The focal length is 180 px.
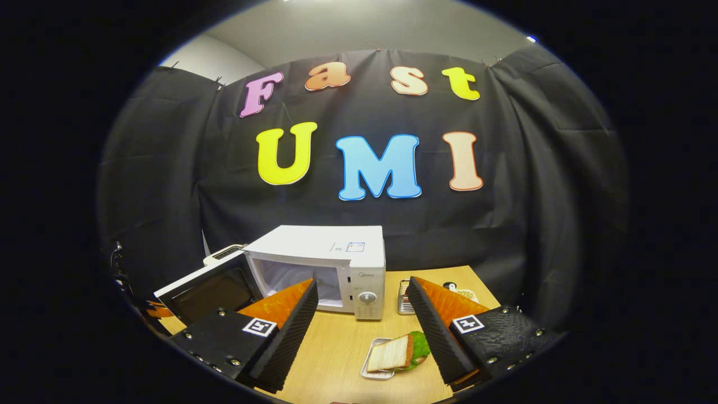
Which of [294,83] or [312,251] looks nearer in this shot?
[312,251]

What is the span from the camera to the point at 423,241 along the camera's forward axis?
73.1 centimetres

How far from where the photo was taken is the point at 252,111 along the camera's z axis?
0.680 meters

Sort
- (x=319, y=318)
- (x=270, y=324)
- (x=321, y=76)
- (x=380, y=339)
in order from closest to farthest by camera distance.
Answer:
(x=270, y=324) → (x=380, y=339) → (x=319, y=318) → (x=321, y=76)

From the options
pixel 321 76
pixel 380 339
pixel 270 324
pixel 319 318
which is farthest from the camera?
pixel 321 76

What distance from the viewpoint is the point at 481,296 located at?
0.429 meters

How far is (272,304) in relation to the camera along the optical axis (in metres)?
0.092

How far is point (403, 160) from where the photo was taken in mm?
708

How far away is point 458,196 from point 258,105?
1.104m

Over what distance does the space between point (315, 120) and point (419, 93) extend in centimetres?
50.5

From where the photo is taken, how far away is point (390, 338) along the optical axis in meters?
0.354

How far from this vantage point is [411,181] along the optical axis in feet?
2.356

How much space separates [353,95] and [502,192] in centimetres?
86.1

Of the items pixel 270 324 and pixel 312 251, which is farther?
pixel 312 251

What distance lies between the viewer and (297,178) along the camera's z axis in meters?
0.728

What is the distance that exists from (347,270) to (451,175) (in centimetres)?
60.5

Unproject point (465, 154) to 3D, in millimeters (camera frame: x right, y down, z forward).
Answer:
(470, -262, 672)

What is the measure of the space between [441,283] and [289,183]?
78.2cm

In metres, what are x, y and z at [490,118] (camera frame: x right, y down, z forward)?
(0.652, -0.500, 0.611)

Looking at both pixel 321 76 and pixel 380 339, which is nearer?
pixel 380 339

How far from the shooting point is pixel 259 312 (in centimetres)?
7.9

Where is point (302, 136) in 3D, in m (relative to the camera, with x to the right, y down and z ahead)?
(-0.257, -0.344, 0.704)

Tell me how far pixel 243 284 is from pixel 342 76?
3.436 ft
